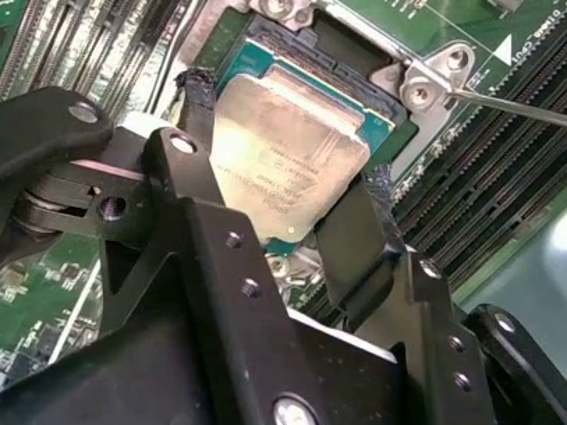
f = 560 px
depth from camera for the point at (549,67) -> The camera is 6.1 in from the point at (549,67).
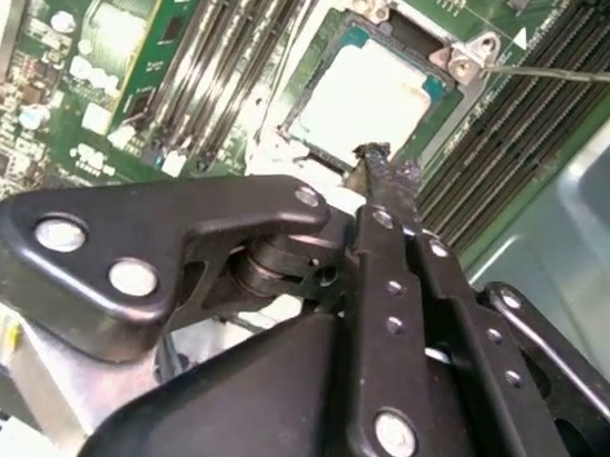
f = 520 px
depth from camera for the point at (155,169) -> The camera is 9.5 in from the point at (155,169).
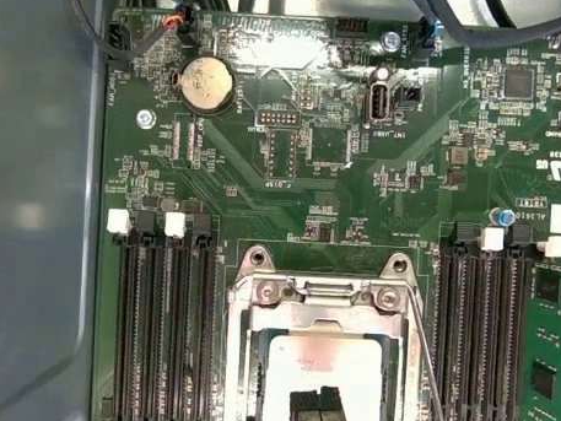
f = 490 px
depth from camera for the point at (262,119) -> The camera is 7.5 in from the point at (262,119).
